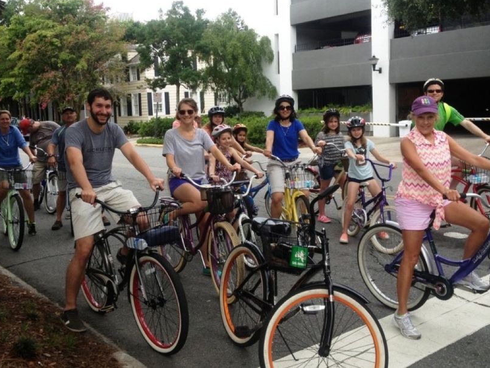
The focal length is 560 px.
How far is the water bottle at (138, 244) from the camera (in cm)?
426.6
